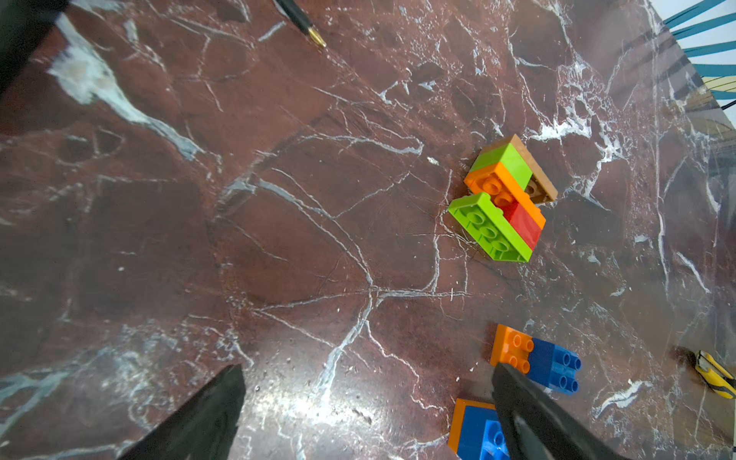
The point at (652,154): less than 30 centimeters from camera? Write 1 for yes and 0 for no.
0
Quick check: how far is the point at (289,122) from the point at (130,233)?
Roughly 9.9 centimeters
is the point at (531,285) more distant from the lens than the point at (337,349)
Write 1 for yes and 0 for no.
1
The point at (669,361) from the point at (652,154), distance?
Roughly 26.5 centimeters
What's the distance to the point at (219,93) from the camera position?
Roughly 14.4 centimeters
